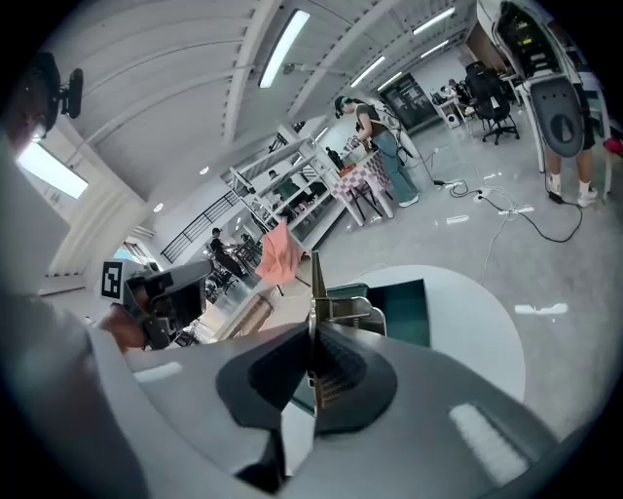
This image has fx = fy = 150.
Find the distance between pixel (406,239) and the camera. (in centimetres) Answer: Around 131 cm
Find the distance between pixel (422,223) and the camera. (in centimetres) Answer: Around 128 cm
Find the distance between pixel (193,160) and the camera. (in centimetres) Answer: Around 197 cm
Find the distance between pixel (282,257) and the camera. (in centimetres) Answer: Around 183 cm
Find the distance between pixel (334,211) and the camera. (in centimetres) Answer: Around 323 cm
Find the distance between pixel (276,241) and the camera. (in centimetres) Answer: Around 225 cm
